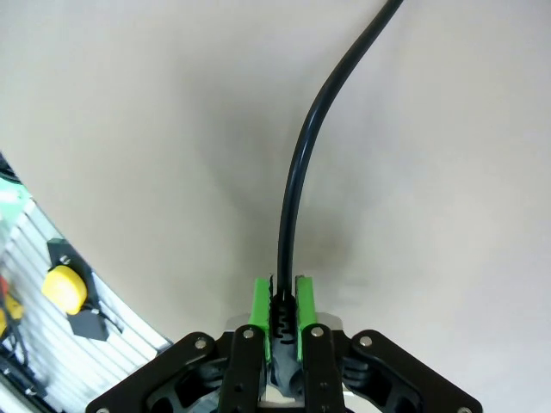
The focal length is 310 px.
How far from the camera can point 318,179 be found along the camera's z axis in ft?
0.516

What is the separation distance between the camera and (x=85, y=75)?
0.137 m

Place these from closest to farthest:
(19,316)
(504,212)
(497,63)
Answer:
(497,63), (504,212), (19,316)

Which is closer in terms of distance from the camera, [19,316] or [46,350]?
[19,316]

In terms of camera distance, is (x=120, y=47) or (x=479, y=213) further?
(x=479, y=213)

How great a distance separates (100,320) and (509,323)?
0.458 meters

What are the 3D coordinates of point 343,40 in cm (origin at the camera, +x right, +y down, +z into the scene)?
(3.3, -8.4, 13.3)

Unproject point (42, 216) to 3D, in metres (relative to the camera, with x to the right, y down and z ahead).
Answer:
(-0.296, 0.004, 0.318)

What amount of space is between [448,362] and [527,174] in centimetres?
15.5

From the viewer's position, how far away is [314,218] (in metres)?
0.165

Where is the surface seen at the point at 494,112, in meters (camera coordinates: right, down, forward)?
(0.126, -0.058, 0.142)

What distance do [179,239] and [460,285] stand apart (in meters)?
0.180

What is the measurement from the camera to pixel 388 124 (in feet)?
0.483

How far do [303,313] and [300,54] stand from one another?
117 mm

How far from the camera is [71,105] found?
0.143 m

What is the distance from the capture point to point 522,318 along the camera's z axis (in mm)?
192

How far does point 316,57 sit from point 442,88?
0.069 meters

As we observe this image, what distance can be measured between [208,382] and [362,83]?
0.480 ft

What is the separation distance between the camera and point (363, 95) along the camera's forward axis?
0.468 ft

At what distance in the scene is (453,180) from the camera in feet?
0.512

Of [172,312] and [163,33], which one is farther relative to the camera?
[172,312]

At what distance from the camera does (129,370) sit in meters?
0.397

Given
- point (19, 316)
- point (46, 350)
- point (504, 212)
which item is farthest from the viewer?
point (46, 350)
